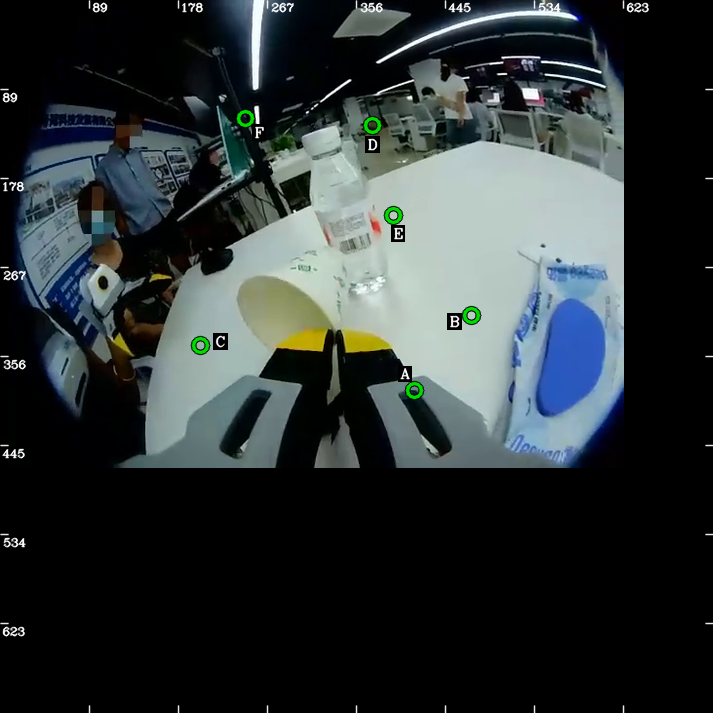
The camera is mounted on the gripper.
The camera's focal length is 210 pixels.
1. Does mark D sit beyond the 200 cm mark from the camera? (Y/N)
Y.
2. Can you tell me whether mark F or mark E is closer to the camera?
mark E
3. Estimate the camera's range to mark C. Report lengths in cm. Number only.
23.8
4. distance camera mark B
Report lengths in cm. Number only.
16.0
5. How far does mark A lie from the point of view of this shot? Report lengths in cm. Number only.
5.3
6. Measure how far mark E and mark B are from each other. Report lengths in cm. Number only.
24.6
